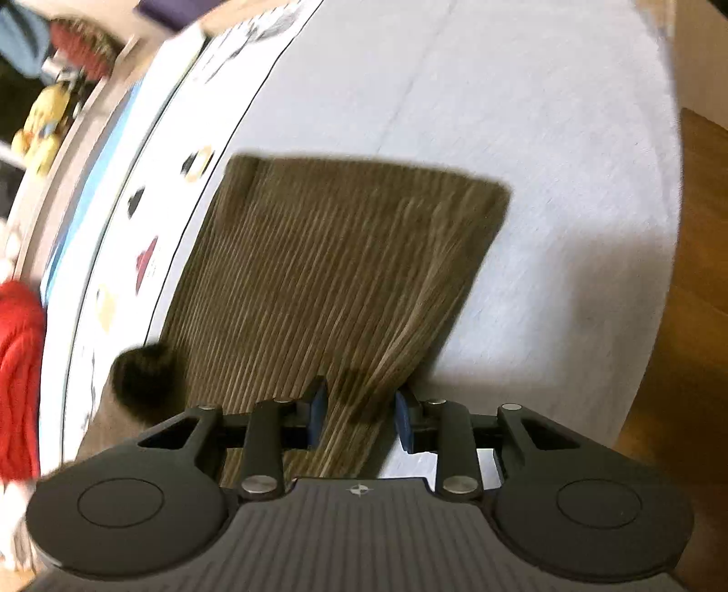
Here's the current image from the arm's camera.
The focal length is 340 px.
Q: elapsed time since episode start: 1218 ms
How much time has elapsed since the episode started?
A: 1218 ms have elapsed since the episode started.
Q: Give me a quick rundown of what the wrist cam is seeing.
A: A brown ribbed piece of fabric lies partly folded on a light grey surface, with a black two-jaw gripper at the bottom of the frame. A white strip with colored shapes runs along the left, with a red item and a yellow toy beyond it. Brown wood-look flooring shows on the right.
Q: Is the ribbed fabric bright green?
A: No, it's brown.
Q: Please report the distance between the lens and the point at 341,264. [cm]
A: 19cm
